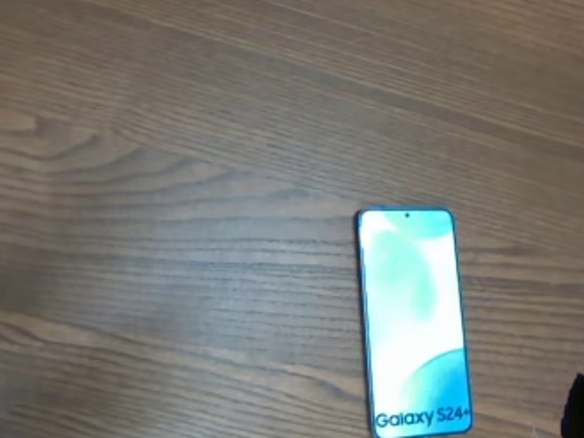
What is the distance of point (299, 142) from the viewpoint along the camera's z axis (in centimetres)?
41.5

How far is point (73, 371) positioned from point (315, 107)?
9.53 inches

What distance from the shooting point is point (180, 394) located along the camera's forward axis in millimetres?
365

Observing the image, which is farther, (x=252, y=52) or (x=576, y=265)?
(x=576, y=265)

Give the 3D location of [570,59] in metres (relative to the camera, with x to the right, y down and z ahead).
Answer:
(0.239, -0.138, 0.499)

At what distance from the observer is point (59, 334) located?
1.147 ft

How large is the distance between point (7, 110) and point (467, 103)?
33.8 cm

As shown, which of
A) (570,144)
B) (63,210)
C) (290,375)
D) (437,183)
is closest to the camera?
(63,210)

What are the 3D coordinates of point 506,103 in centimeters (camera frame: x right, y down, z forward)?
(17.4, -9.4, 47.3)

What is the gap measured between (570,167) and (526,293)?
0.377ft

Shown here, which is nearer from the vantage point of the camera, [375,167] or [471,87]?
[375,167]

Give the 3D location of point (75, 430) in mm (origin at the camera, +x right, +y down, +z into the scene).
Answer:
(-131, 127, 345)

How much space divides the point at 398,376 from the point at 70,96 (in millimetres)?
291

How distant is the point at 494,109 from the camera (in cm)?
46.8

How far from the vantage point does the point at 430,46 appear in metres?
0.46

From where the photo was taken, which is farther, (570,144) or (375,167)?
(570,144)

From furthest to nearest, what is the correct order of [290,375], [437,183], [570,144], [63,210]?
[570,144] > [437,183] > [290,375] > [63,210]

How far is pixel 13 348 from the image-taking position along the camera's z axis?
341 mm

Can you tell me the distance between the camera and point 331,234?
1.348ft

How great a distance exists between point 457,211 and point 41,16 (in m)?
0.33

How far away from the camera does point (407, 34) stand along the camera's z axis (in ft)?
1.50

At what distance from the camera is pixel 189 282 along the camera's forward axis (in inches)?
14.85

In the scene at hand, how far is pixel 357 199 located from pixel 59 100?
21.6cm
